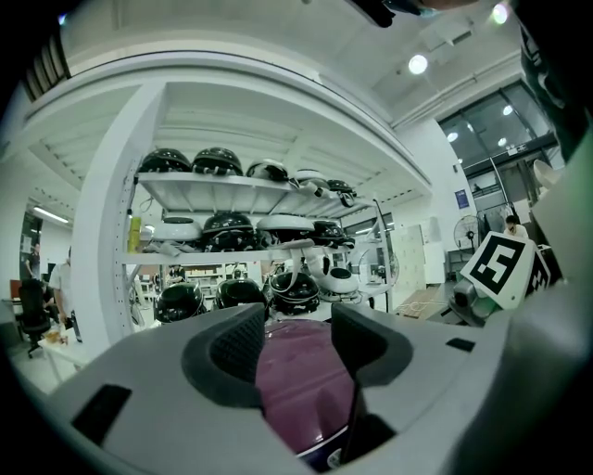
> Find the distance between pixel (239, 206) and the camera. In cm, please.
112.3
> Range to pixel (395, 330)? In cm, please.
4.5
> Does the gap between the lens and pixel (271, 123) exceed 90cm? Yes or no?
Yes
> What distance is pixel (395, 121) from the camera at? In cm, please.
325.4
> How much extra distance from the camera does pixel (205, 197) have compared with pixel (293, 322)? In cm, please.
55.5
> How far does the camera sit from pixel (293, 155)? In cm, please.
179.5
